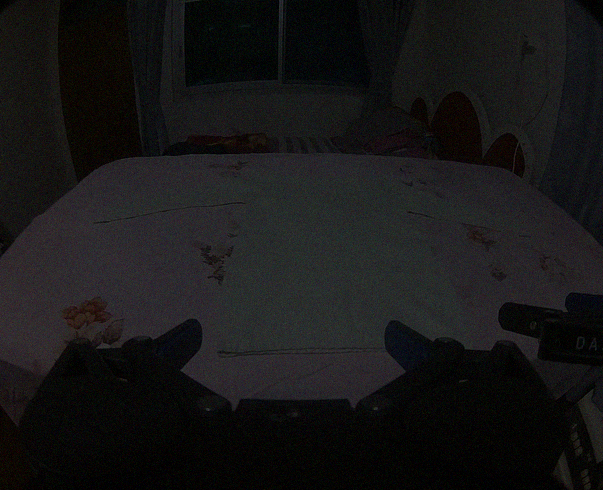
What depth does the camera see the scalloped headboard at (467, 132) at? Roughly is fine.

1.4m

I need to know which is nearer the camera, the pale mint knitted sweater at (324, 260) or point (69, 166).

The pale mint knitted sweater at (324, 260)

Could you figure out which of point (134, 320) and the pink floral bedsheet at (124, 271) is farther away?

The pink floral bedsheet at (124, 271)

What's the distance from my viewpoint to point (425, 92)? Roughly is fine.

1.8m

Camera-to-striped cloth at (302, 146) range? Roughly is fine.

1.9m

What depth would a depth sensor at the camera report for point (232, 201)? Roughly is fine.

0.6m

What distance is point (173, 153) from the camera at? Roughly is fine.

1.3m

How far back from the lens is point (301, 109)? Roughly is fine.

2.0m

